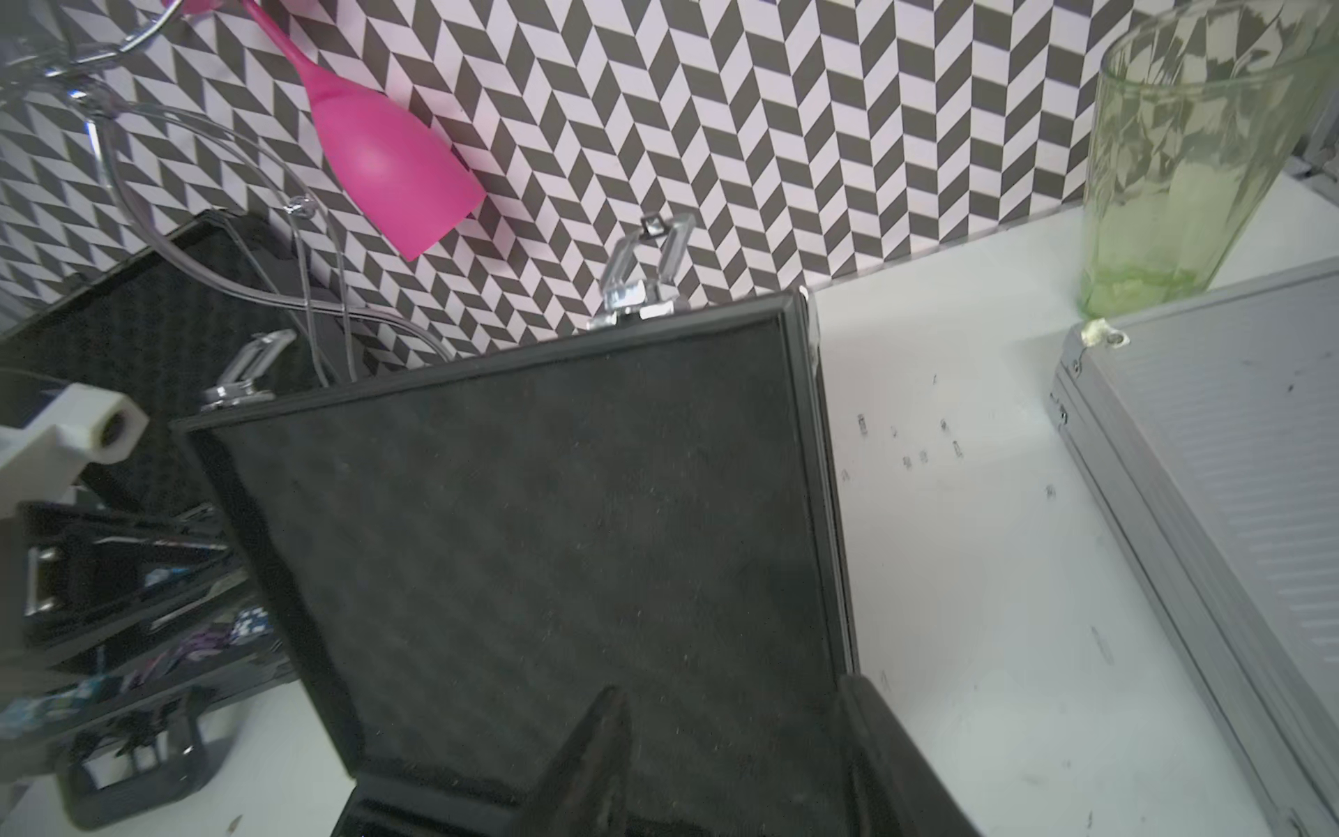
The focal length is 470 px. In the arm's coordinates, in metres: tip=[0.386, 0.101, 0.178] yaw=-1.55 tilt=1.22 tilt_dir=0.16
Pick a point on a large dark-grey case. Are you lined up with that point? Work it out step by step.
Large dark-grey case: at (1197, 388)
Where the gripper would land if it went straight down: (790, 779)
Gap right in the image: about 0.187 m
Gap up in the image: about 0.122 m
Image right, in the arm's axes = (cos(yaw), sin(yaw)) = (cos(-1.55), sin(-1.55)) = (0.021, -1.000)
Image up, in the arm's axes = (-sin(yaw), cos(yaw)) = (1.000, 0.021)
Move = gap right * image right + gap up * image up = 0.187 * (0.021, -1.000) + 0.122 * (1.000, 0.021) = (0.126, -0.184) m
Target = tip + move = (0.386, 0.101) + (0.126, -0.184) = (0.512, -0.083) m
Length of the move = sqrt(0.126^2 + (-0.184)^2) = 0.223 m
Lined up (within 0.02 m)? 0.223 >= 0.02, so no
